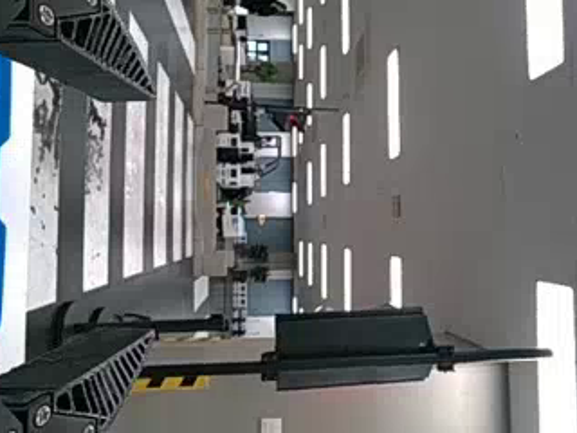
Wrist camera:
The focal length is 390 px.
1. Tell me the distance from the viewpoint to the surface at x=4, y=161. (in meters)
approx. 0.516 meters
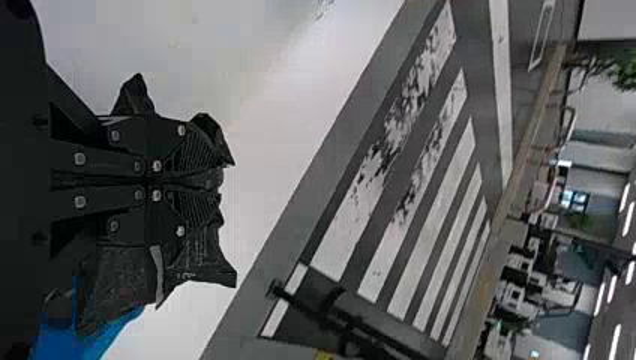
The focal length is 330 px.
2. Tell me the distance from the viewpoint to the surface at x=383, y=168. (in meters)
approx. 2.309 meters
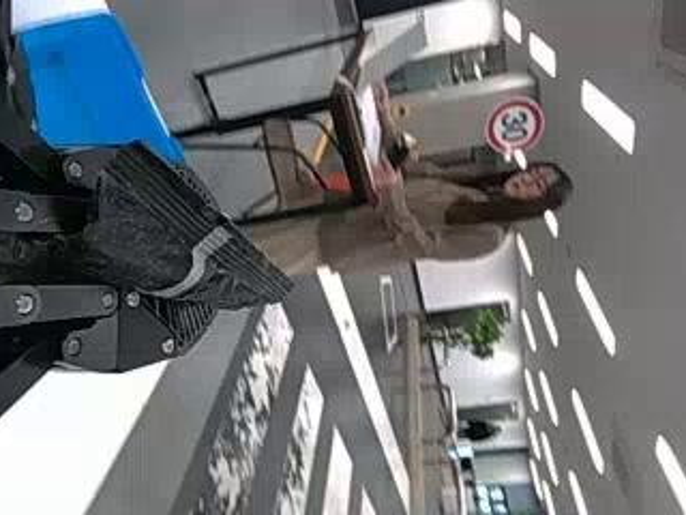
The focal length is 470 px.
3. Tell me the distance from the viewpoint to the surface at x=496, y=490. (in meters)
approx. 10.025 meters
